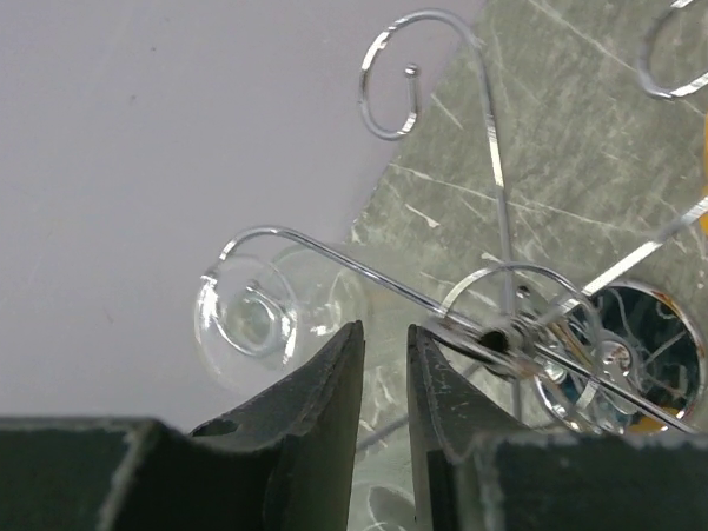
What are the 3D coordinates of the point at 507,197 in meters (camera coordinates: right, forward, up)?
(0.156, 0.506, 0.069)

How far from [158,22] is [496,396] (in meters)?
0.413

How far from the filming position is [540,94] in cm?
50.8

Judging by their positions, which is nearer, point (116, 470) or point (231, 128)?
point (116, 470)

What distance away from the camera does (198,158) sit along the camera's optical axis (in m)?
0.442

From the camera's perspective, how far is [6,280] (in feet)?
1.289

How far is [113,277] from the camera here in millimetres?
448

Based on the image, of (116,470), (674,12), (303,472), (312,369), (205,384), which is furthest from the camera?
(205,384)

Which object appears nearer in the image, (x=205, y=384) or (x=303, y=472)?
(x=303, y=472)

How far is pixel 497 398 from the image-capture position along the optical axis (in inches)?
18.59

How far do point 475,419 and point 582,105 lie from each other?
49.0 centimetres

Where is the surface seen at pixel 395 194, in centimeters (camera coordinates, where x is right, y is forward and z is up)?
(4.8, 57.9, 8.0)

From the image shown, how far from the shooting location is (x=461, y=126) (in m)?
0.550

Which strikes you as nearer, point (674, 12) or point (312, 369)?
point (312, 369)

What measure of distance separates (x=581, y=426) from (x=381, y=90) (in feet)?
1.253

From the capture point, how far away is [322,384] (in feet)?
0.315

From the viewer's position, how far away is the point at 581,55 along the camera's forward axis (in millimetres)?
492

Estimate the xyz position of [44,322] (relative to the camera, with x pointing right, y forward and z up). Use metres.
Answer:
(-0.245, 0.429, -0.045)

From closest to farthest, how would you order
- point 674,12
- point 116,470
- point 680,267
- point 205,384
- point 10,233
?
point 116,470
point 10,233
point 680,267
point 674,12
point 205,384

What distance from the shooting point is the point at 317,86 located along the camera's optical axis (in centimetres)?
48.2

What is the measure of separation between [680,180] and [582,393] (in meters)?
0.207

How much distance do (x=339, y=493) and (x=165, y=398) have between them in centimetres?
50.3

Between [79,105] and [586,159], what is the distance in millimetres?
422
